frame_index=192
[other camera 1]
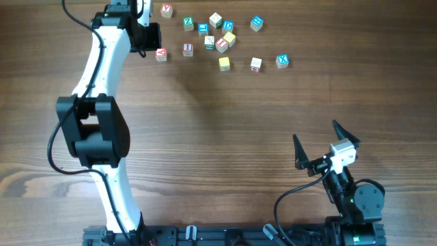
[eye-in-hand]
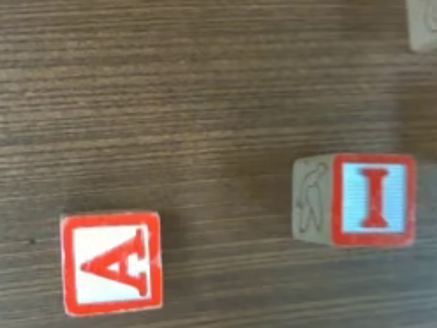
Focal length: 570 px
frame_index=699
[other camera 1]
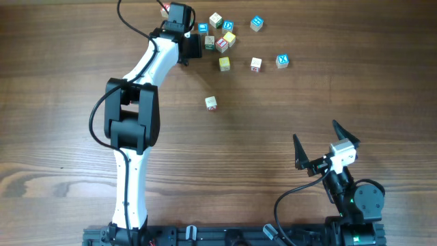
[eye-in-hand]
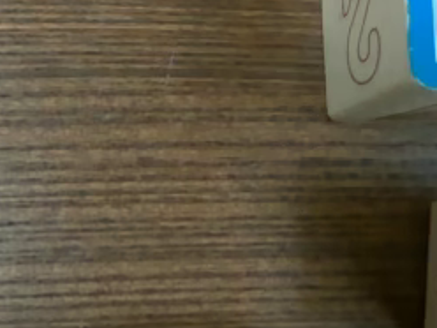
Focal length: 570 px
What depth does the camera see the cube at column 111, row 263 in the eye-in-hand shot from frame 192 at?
16.8cm.

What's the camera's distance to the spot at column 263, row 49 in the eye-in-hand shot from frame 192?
Looks like 21.7cm.

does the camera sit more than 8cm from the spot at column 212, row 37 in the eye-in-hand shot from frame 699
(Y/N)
Y

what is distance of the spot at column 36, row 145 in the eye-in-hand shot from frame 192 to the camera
Looks like 19.4cm.

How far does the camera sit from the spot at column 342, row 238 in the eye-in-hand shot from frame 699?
Approximately 11.5cm.

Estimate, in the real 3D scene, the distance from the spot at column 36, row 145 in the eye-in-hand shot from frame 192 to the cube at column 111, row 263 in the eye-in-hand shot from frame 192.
Looks like 5.4cm.

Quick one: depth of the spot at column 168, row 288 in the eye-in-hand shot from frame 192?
20.3cm, roughly.

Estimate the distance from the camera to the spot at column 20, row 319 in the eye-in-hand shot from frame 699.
It's roughly 10.2cm from the lens.

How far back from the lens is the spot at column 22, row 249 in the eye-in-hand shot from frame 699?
The camera is 10.3cm from the spot at column 22, row 249 in the eye-in-hand shot from frame 699.

